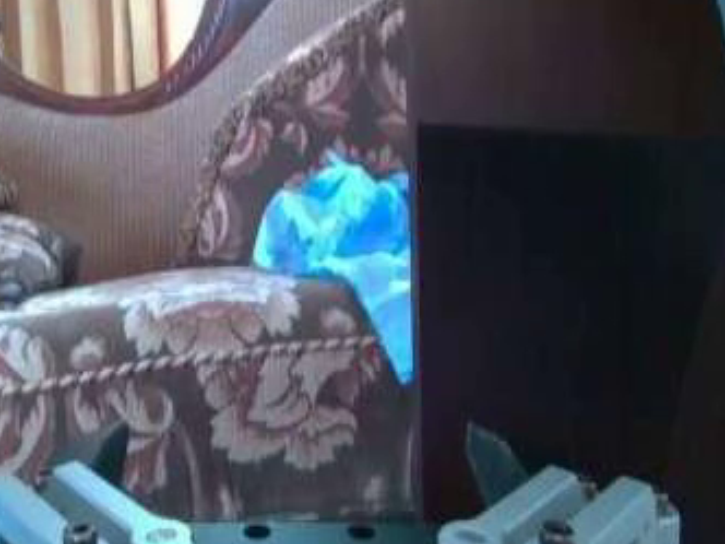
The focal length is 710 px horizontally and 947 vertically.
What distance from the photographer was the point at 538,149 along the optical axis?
0.41 m

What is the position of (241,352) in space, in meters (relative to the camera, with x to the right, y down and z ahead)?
(-0.157, 0.077, 0.903)

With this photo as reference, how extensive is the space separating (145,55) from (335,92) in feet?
2.87

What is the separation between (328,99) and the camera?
1.53 m

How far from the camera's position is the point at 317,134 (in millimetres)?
1499

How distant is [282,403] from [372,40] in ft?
2.78

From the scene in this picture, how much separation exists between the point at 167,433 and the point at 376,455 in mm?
265

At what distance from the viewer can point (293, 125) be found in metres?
1.50

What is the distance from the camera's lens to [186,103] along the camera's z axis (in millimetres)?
1712

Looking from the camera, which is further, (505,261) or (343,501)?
(343,501)

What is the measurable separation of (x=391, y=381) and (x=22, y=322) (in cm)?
49.2

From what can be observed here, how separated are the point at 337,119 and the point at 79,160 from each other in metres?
0.63

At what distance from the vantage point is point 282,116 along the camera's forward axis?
1.50 metres

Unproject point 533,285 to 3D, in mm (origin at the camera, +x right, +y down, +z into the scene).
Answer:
(98, 5, 434)

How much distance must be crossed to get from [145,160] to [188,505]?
926 millimetres

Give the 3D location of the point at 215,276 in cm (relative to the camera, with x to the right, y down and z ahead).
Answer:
(-25.7, 0.6, 121.4)

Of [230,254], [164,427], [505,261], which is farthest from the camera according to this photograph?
[230,254]

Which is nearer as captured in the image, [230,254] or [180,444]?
[180,444]

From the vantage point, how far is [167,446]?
87.0cm

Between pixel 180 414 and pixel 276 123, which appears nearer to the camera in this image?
pixel 180 414

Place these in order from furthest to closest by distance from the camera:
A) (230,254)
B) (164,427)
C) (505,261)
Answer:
(230,254) → (164,427) → (505,261)

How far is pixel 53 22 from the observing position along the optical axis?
2.06 metres

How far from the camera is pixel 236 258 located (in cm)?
142.4
